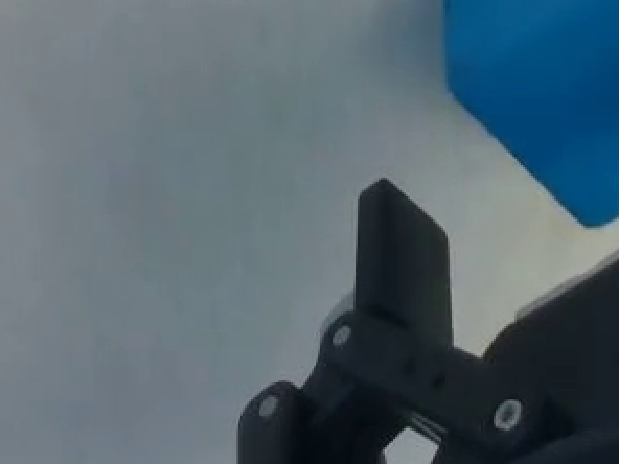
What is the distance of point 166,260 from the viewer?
0.340 metres

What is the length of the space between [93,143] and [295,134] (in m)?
0.049

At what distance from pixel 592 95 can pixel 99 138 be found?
131 mm

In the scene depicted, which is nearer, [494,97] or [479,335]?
[494,97]

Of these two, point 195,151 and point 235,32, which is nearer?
point 235,32

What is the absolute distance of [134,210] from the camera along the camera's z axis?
32.8cm

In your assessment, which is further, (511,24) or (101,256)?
(101,256)

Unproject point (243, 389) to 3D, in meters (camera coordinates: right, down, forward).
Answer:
(-0.019, 0.046, 0.374)

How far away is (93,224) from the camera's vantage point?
0.333 meters

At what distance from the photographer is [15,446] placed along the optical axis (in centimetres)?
39.6

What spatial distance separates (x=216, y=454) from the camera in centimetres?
39.5

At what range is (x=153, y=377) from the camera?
1.219 feet

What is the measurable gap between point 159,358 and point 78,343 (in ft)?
0.074

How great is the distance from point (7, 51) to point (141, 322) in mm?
91

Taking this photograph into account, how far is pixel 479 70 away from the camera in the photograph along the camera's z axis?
23.3 cm

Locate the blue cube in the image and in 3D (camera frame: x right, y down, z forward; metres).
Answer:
[607, 15], at (0.052, -0.038, 0.220)

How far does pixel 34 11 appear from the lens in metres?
0.290

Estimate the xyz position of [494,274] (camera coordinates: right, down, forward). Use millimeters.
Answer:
(49, 11, 336)
